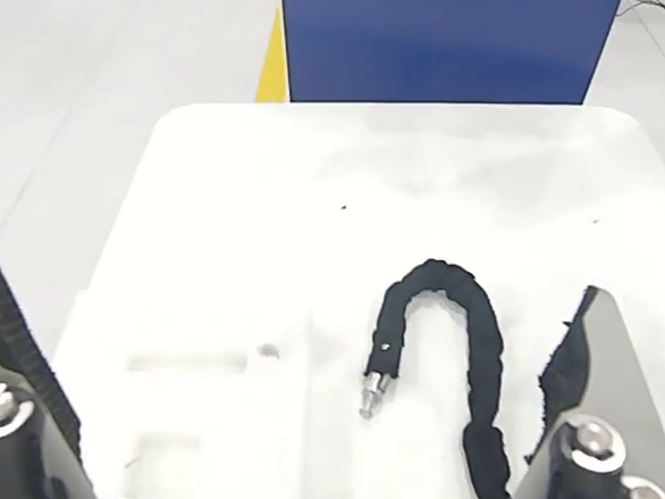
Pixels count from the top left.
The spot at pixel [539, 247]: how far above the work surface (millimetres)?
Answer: 0 millimetres
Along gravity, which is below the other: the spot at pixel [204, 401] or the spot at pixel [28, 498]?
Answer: the spot at pixel [204, 401]
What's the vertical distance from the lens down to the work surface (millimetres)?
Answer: 396 millimetres
